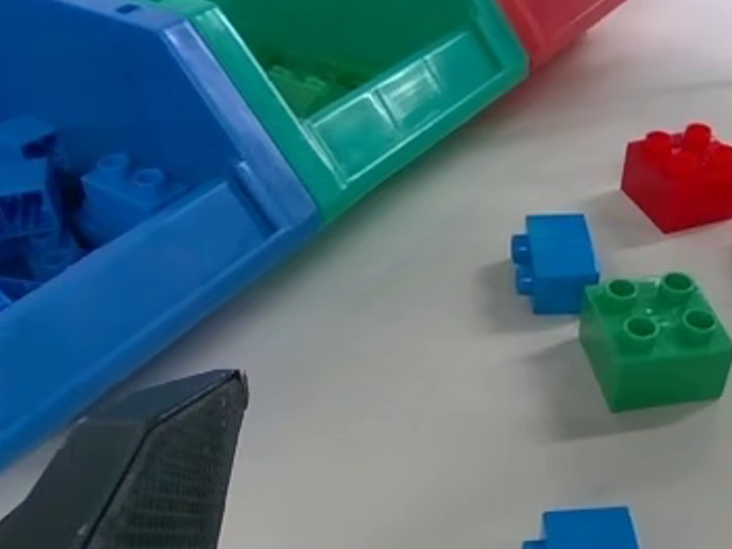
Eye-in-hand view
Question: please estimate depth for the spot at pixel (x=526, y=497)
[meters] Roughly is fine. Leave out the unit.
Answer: 0.20

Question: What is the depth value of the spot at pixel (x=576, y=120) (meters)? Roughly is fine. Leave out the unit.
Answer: 0.34

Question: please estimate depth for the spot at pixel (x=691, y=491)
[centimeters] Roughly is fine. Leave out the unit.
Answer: 19

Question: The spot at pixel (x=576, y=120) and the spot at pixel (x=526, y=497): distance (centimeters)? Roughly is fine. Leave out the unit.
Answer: 19

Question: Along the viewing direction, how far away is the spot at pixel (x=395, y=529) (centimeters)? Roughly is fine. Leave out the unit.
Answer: 19

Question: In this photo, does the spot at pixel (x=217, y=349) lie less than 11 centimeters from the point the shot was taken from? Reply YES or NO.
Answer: NO

